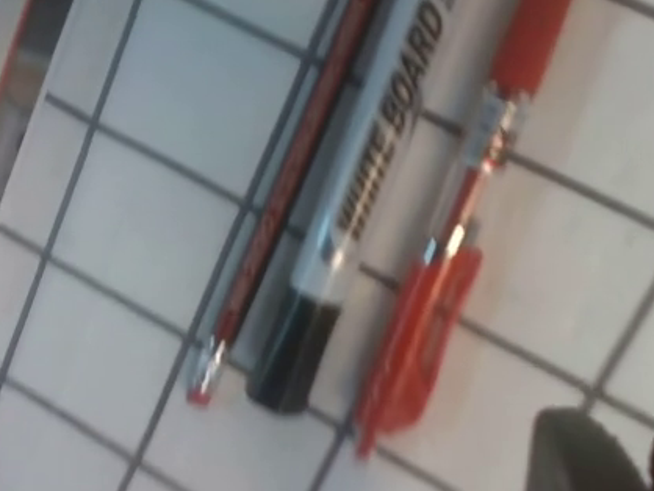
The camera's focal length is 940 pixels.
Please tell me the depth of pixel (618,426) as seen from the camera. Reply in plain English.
Looks like 230 mm.
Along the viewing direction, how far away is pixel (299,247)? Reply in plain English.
248 mm or so.
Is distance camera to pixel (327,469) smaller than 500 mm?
Yes.
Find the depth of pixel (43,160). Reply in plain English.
Around 267 mm.
